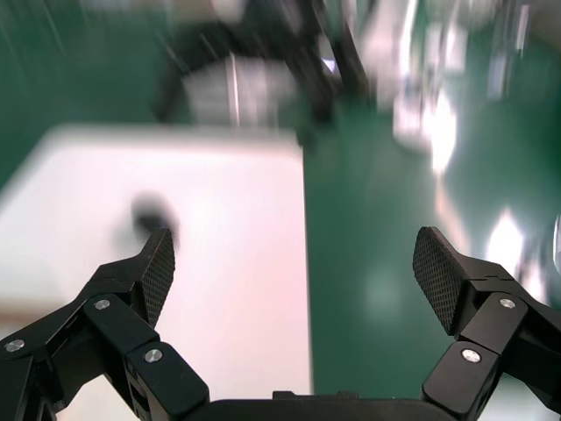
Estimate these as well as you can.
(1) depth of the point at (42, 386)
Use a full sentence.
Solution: Relative to the camera, the point at (42, 386) sits at a depth of 8.8 cm.
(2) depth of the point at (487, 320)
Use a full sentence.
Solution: Relative to the camera, the point at (487, 320) sits at a depth of 9.7 cm.
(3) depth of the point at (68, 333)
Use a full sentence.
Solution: Relative to the camera, the point at (68, 333) sits at a depth of 9.8 cm.
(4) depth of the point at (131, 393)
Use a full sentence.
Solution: Relative to the camera, the point at (131, 393) sits at a depth of 8.8 cm.
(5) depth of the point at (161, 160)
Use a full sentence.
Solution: Relative to the camera, the point at (161, 160) sits at a depth of 49.0 cm.
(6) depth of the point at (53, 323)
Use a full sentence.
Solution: Relative to the camera, the point at (53, 323) sits at a depth of 9.7 cm.
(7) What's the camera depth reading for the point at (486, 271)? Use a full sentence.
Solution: The distance between the lens and the point at (486, 271) is 12.4 cm.
